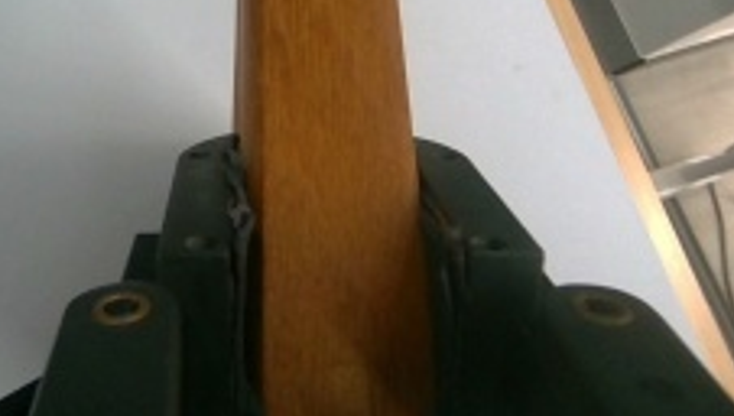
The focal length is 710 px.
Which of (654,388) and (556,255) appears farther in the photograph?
(556,255)

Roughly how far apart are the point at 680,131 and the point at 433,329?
6.613 feet

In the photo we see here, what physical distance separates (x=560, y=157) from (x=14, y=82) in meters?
0.281

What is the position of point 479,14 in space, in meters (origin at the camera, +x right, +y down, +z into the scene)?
(0.059, -0.106, 0.391)

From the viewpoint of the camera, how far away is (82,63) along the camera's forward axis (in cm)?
23.9

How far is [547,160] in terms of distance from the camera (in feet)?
1.271

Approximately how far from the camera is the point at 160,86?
0.844 feet

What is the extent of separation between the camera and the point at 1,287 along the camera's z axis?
20.3cm

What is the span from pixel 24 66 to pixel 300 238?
184 millimetres

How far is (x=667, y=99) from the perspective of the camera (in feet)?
6.374

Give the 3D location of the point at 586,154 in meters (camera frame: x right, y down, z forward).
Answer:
(0.118, -0.031, 0.411)

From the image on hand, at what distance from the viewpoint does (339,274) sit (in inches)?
3.43

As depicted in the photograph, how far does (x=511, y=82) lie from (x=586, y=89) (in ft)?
0.215

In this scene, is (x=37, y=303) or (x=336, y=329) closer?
(x=336, y=329)

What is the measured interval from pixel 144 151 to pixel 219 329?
184 millimetres

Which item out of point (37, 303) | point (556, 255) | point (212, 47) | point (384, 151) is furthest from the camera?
point (556, 255)

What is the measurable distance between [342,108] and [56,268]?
0.157 metres

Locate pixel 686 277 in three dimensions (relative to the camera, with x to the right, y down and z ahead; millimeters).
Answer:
(193, 42, 473)

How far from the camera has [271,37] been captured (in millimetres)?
96

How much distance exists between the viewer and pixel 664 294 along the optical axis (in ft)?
1.365

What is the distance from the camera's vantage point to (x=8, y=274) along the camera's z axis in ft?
0.672

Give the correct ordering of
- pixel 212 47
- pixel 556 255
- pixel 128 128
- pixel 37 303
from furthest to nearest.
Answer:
pixel 556 255
pixel 212 47
pixel 128 128
pixel 37 303
